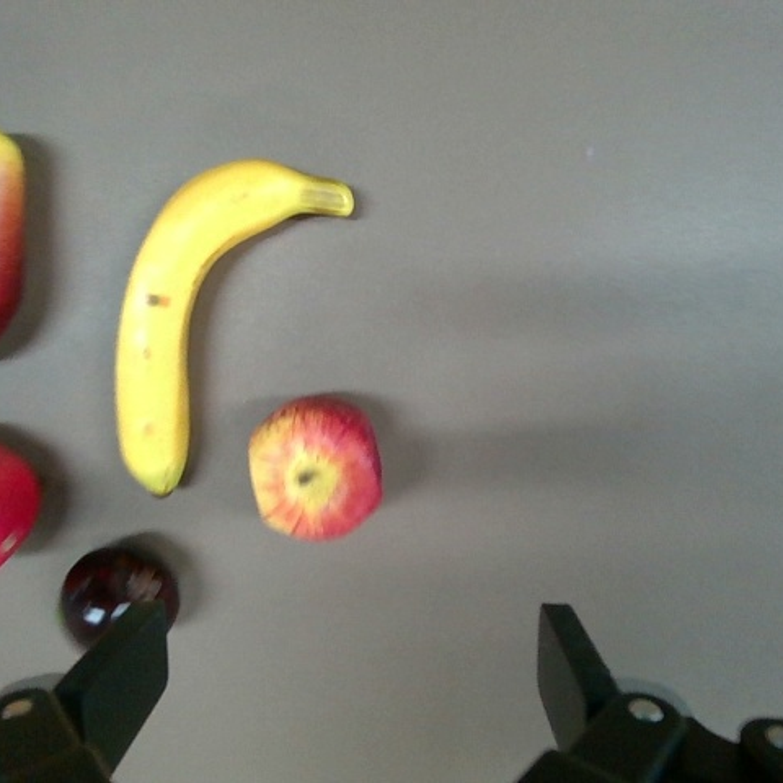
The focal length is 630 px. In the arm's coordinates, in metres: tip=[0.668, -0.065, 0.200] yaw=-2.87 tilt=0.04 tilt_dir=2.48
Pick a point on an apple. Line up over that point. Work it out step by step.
Apple: pixel (315, 472)
Spot straight below the gripper: (364, 495)
Offset right in the picture ≈ -0.022 m
Offset up in the picture ≈ 0.012 m
Picture right, in the arm's axes = (cos(yaw), sin(yaw)) = (cos(-2.87), sin(-2.87)) = (-0.963, -0.268)
Picture up, in the arm's axes = (-sin(yaw), cos(yaw)) = (0.268, -0.963)
Move = offset right · picture right + offset up · picture up = -0.022 · (-0.963, -0.268) + 0.012 · (0.268, -0.963) = (0.024, -0.006) m
Goal = tip + move = (0.668, -0.065) + (0.024, -0.006) = (0.692, -0.071) m
Length of the move = √(0.024² + (-0.006)²) = 0.025 m
Lined up already (within 0.02 m)? 0.025 ≥ 0.02, so no
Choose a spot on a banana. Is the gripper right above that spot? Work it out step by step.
Banana: pixel (232, 203)
Spot straight below the gripper: (364, 495)
Offset right in the picture ≈ -0.060 m
Offset up in the picture ≈ 0.141 m
Picture right, in the arm's axes = (cos(yaw), sin(yaw)) = (cos(-2.87), sin(-2.87)) = (-0.963, -0.268)
Picture up, in the arm's axes = (-sin(yaw), cos(yaw)) = (0.268, -0.963)
Move = offset right · picture right + offset up · picture up = -0.060 · (-0.963, -0.268) + 0.141 · (0.268, -0.963) = (0.096, -0.120) m
Goal = tip + move = (0.668, -0.065) + (0.096, -0.120) = (0.764, -0.185) m
Length of the move = √(0.096² + (-0.120)²) = 0.154 m
Lined up (within 0.02 m)? 0.154 ≥ 0.02, so no
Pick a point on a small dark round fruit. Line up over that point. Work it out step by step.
Small dark round fruit: pixel (113, 578)
Spot straight below the gripper: (364, 495)
Offset right in the picture ≈ -0.131 m
Offset up in the picture ≈ -0.046 m
Picture right, in the arm's axes = (cos(yaw), sin(yaw)) = (cos(-2.87), sin(-2.87)) = (-0.963, -0.268)
Picture up, in the arm's axes = (-sin(yaw), cos(yaw)) = (0.268, -0.963)
Move = offset right · picture right + offset up · picture up = -0.131 · (-0.963, -0.268) + (-0.046) · (0.268, -0.963) = (0.114, 0.079) m
Goal = tip + move = (0.668, -0.065) + (0.114, 0.079) = (0.782, 0.014) m
Length of the move = √(0.114² + 0.079²) = 0.139 m
Lined up already (within 0.02 m)? 0.139 ≥ 0.02, so no
